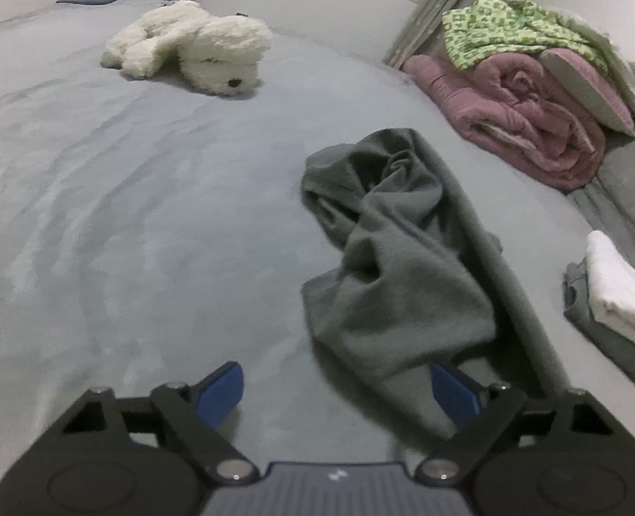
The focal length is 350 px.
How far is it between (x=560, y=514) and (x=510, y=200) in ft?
2.154

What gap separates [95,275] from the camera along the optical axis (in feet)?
0.597

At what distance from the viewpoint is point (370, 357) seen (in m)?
0.177

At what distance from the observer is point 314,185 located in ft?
1.021

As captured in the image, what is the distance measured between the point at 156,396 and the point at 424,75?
1244 millimetres

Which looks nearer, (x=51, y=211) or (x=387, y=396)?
(x=387, y=396)

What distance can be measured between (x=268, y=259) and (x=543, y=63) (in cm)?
93.4

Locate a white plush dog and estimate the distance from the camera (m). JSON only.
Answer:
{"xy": [200, 47], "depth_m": 0.394}

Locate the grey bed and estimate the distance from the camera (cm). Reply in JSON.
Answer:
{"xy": [130, 235], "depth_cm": 21.4}

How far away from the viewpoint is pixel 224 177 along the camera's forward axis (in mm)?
301

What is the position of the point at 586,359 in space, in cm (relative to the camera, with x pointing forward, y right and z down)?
(31.5, 32.2, 11.6)

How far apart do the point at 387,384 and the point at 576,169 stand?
105.6cm

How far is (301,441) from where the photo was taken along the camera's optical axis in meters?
0.160

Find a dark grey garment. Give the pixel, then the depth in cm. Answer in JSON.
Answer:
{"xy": [402, 258], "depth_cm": 18.9}

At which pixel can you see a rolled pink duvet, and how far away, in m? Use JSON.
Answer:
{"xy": [519, 127], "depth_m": 0.775}

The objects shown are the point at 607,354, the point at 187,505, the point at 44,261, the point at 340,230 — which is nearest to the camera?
the point at 187,505

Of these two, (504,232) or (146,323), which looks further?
(504,232)

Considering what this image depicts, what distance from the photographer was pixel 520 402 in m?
0.080

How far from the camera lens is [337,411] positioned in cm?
18.0

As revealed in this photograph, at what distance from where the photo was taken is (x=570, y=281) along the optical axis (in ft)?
1.316

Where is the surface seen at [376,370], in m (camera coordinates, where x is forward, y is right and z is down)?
(0.175, 0.030, 0.058)

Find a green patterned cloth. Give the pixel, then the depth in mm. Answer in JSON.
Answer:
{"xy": [505, 33], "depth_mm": 740}
